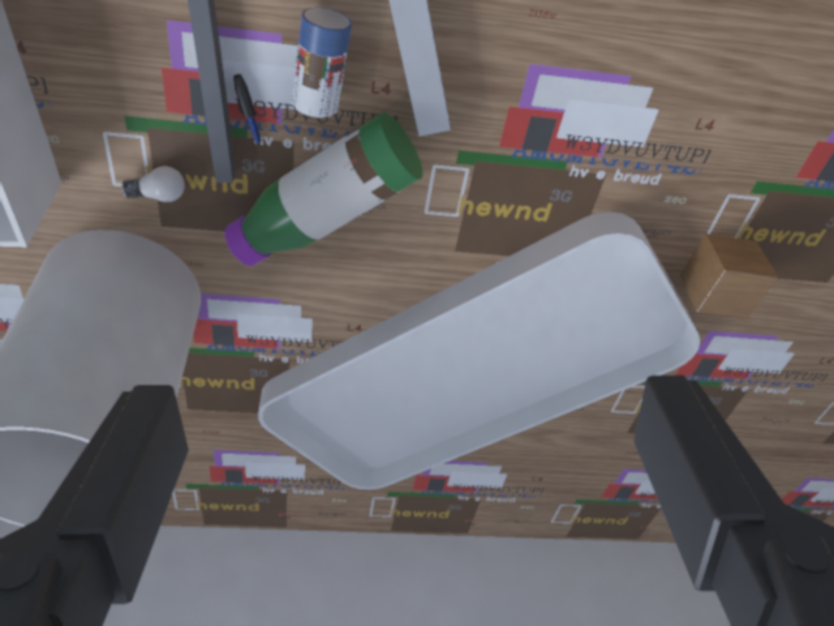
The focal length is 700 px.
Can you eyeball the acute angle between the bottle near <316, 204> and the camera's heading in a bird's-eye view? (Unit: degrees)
58
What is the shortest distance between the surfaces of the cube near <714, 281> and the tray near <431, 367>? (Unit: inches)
0.3
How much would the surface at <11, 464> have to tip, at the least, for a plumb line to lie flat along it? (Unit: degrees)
0
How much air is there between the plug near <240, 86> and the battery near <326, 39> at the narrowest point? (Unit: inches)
1.0
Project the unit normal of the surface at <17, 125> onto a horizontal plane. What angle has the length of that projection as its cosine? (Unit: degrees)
0
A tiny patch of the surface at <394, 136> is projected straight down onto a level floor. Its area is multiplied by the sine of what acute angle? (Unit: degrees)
0
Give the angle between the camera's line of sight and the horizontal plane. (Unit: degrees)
45
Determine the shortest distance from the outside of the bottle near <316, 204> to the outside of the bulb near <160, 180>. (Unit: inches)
1.3
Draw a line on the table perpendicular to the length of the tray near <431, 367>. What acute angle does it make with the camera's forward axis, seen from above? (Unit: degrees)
34
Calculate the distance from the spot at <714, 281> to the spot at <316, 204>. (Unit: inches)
10.6
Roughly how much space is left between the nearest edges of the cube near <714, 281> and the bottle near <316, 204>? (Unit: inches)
8.3
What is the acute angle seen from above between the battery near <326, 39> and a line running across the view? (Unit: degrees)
77
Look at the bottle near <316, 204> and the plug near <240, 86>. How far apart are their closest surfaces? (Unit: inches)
0.9
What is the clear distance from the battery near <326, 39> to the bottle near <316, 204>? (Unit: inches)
0.6
